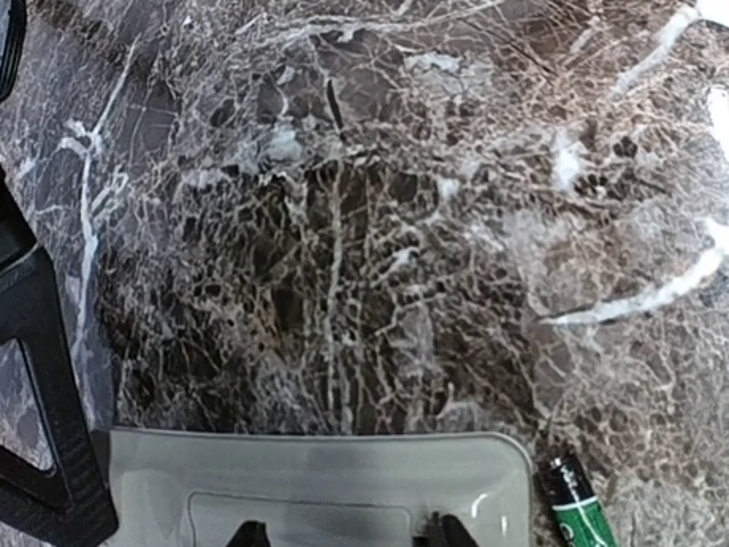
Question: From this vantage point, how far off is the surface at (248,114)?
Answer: Somewhere near 6 inches.

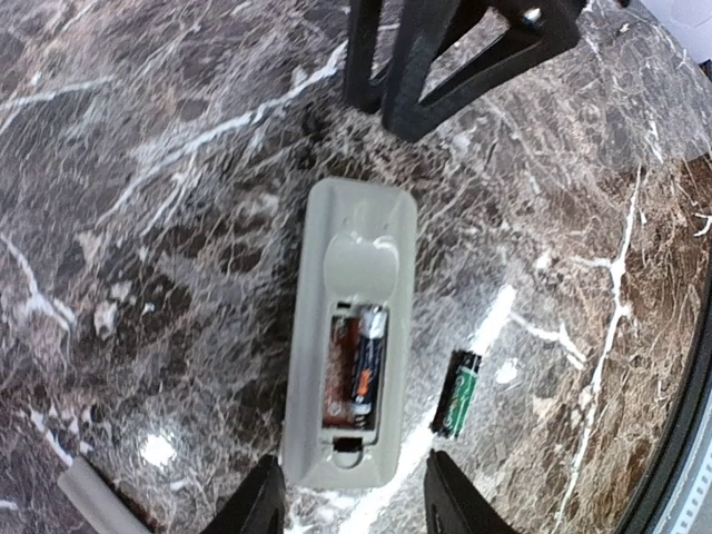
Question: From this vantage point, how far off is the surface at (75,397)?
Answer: Somewhere near 5 inches.

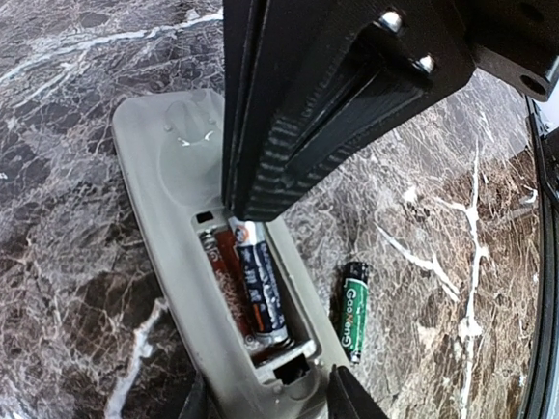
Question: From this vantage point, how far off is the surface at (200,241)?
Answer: Somewhere near 4 inches.

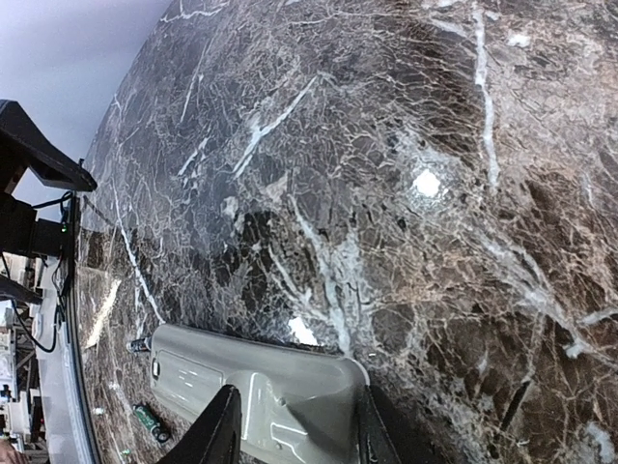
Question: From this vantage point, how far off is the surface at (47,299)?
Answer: Somewhere near 24 inches.

